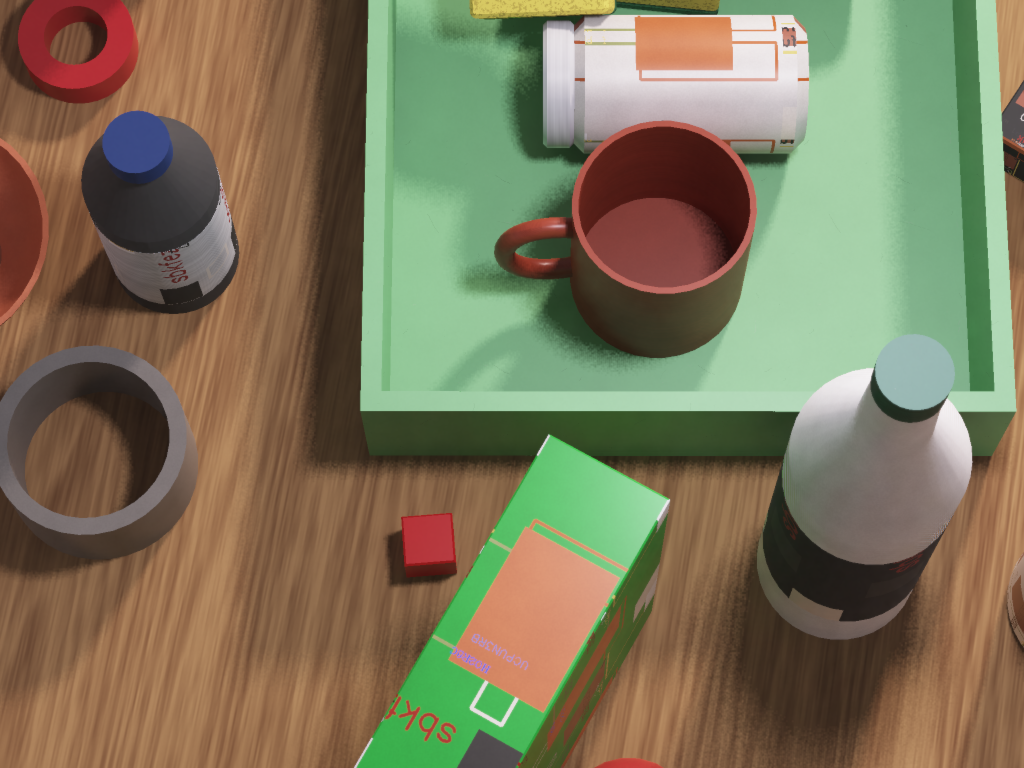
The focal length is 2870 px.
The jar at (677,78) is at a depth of 1.37 m.
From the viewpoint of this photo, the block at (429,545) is 1.35 m away.
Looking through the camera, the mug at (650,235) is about 1.41 m away.
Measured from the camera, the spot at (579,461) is 1.17 m away.
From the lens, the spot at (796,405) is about 1.32 m away.
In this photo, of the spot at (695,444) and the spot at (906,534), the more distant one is the spot at (695,444).
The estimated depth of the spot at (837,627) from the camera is 1.33 m.
